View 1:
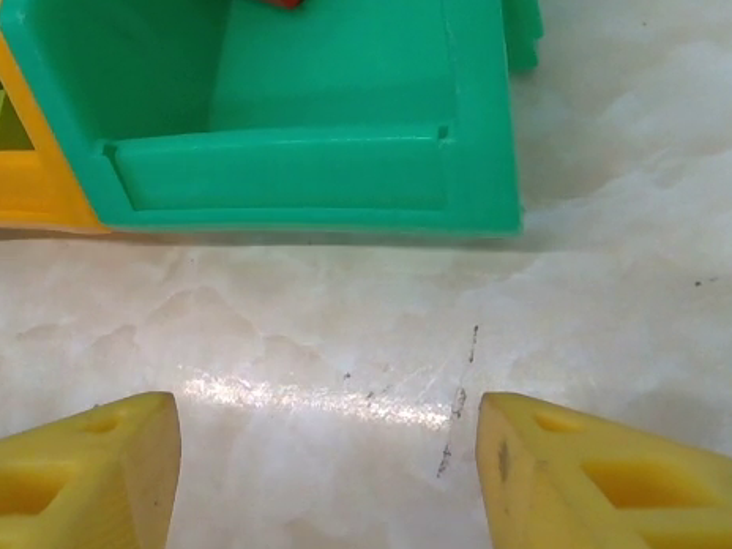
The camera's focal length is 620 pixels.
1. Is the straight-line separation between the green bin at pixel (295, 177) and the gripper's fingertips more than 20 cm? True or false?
False.
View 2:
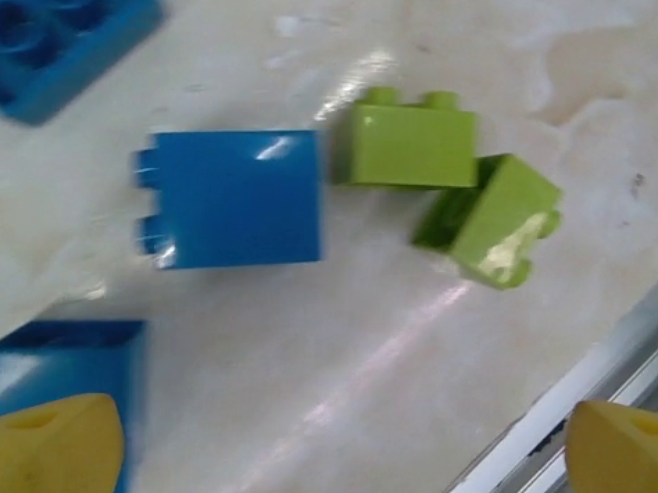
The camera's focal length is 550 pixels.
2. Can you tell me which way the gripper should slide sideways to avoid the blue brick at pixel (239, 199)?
Right.
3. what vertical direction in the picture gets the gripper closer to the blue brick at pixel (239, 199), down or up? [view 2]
Up.
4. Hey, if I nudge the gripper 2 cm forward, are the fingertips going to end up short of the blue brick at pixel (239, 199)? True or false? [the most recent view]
True.
